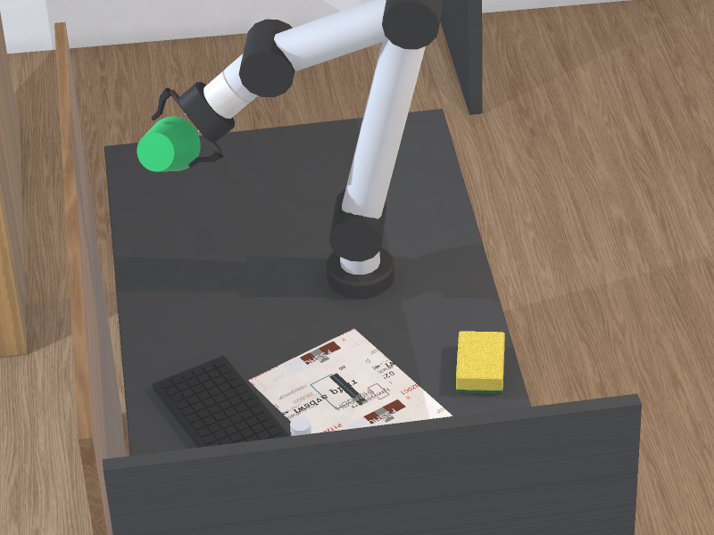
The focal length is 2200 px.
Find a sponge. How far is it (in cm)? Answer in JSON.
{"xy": [480, 362], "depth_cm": 351.7}
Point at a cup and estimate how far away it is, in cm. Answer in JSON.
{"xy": [169, 145], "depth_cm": 355.6}
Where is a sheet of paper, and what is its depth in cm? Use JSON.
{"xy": [346, 388], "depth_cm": 353.2}
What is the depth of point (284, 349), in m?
3.612
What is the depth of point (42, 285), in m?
4.852
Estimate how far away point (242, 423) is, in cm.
345.1
